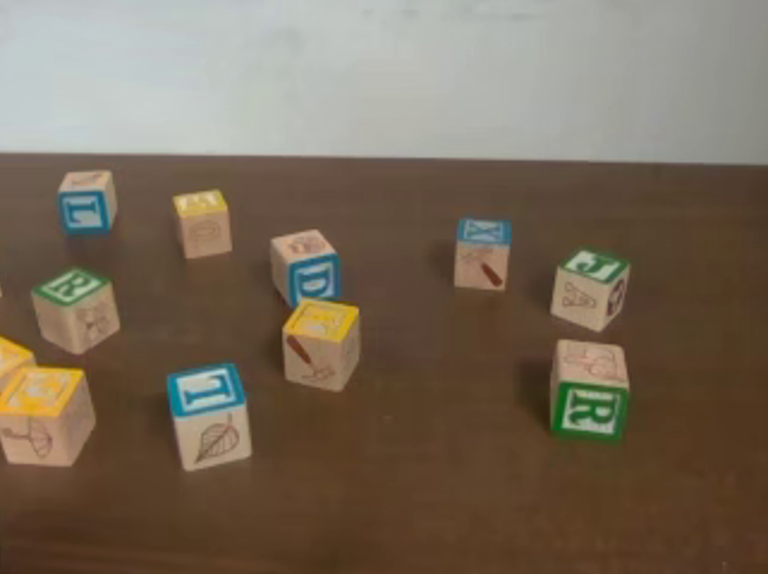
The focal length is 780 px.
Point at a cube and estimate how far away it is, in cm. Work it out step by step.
Position in the image: (41, 412)
Edges: (44, 369), (44, 465)
Apparent size = 465 - 369 = 96 px
Physical size ≈ 4.1 cm
Distance from the camera = focal length · physical size / apparent size = 780 · 4.1 / 96 = 33.3 cm
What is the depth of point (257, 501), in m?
0.32
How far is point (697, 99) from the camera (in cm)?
59.5
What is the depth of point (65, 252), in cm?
50.0
